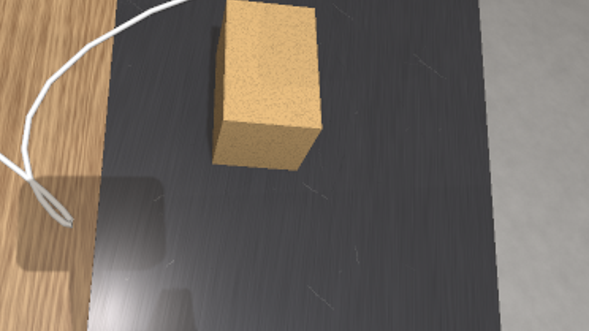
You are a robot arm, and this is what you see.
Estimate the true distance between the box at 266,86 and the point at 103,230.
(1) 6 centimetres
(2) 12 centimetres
2
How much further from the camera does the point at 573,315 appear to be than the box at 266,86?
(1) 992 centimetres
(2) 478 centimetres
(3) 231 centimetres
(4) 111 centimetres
4
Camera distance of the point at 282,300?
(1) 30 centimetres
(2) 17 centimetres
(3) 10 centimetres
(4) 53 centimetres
1
